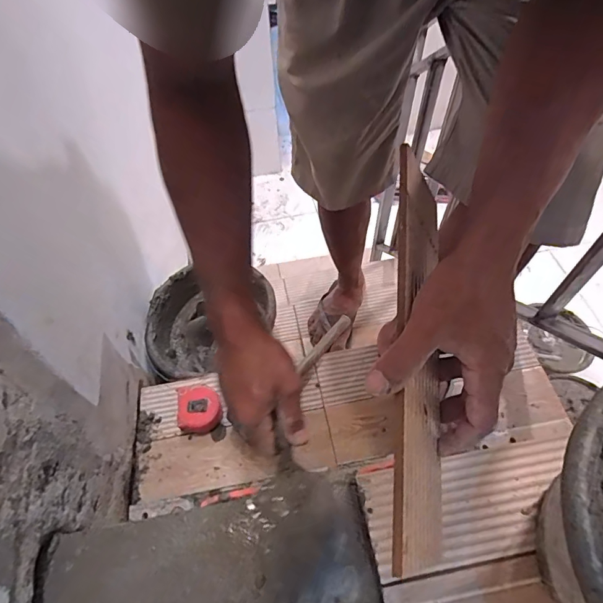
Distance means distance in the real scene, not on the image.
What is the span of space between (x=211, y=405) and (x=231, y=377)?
12.86 inches

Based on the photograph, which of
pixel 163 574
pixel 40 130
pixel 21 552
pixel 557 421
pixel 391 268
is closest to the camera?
pixel 21 552

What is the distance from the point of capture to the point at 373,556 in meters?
0.428

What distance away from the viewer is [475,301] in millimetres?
295

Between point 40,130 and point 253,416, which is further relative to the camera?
point 40,130

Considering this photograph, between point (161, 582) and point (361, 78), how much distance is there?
62.0cm

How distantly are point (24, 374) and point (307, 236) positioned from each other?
1825mm

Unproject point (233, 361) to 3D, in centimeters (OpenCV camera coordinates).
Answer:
(-6.5, 5.7, 41.2)

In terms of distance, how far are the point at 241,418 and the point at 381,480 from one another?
0.174 m

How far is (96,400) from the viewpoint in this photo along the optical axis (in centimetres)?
58.5

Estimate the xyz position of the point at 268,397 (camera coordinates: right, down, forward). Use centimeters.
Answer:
(-3.1, 9.0, 40.3)

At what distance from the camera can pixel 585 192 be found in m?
0.383

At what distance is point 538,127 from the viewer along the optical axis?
30.8cm

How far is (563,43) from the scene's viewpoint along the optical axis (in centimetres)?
31.5

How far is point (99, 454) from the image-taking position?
565mm

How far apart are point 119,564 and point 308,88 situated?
2.028 feet

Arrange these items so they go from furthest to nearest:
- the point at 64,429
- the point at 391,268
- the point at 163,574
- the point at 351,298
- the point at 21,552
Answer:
the point at 391,268, the point at 351,298, the point at 64,429, the point at 163,574, the point at 21,552

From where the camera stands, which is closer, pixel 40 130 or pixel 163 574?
pixel 163 574

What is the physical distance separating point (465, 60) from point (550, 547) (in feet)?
1.522

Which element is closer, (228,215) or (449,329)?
(449,329)

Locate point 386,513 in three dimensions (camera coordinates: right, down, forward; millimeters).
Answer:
(87, 217, 439)

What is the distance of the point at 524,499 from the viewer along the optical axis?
444 mm

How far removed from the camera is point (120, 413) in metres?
0.659
